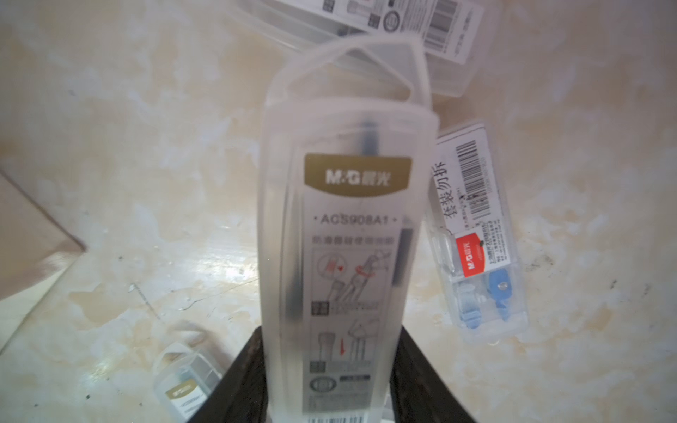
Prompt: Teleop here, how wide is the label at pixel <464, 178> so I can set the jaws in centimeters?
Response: 3.1 cm

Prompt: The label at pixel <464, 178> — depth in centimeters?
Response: 12.7 cm

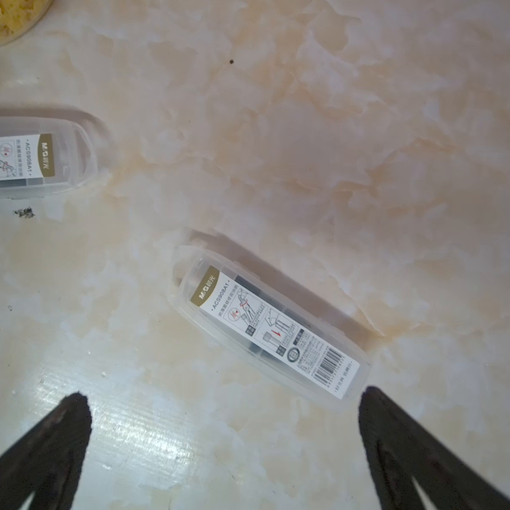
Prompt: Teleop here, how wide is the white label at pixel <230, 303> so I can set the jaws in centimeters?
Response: 2.5 cm

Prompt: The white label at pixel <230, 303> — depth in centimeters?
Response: 17.9 cm

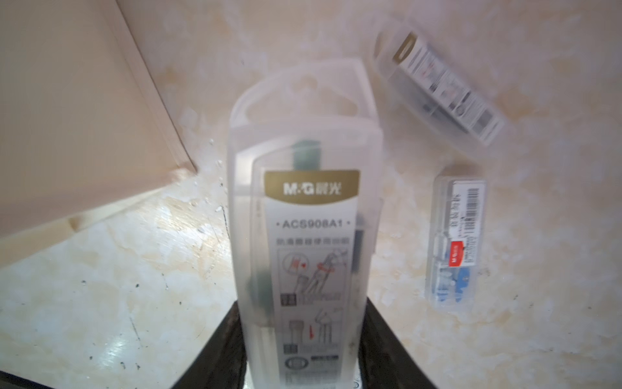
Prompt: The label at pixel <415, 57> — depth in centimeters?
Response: 16.9 cm

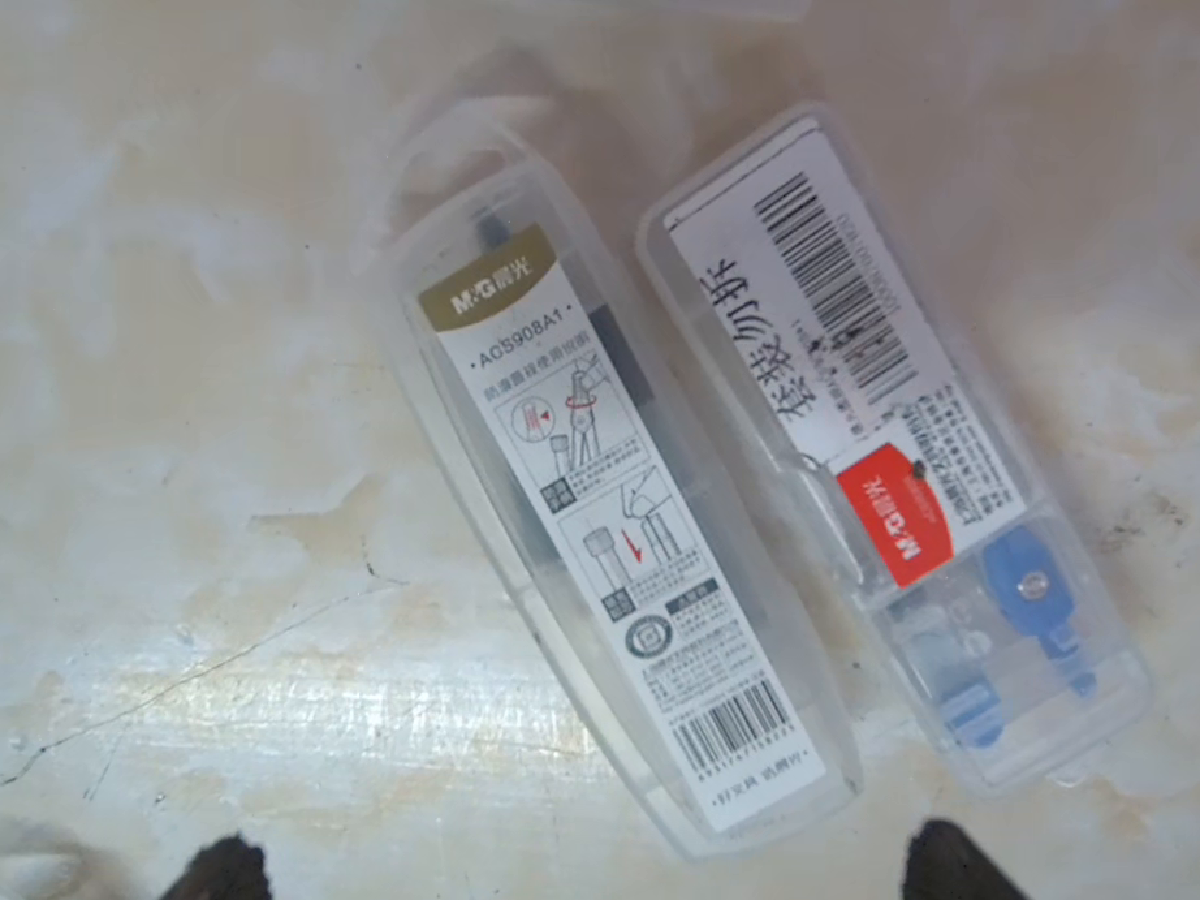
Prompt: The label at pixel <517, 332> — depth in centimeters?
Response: 15.7 cm

